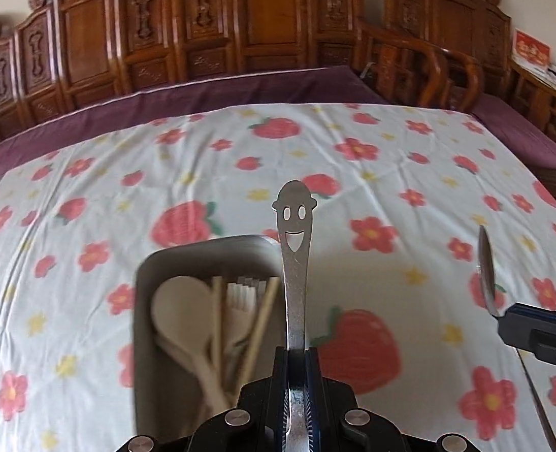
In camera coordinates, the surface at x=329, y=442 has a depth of 7 cm.
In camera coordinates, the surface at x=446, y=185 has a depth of 41 cm.
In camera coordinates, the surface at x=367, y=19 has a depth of 103 cm.
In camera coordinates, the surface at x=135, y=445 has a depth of 6 cm.
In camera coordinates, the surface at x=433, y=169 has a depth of 43 cm.
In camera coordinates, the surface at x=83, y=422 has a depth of 19 cm.
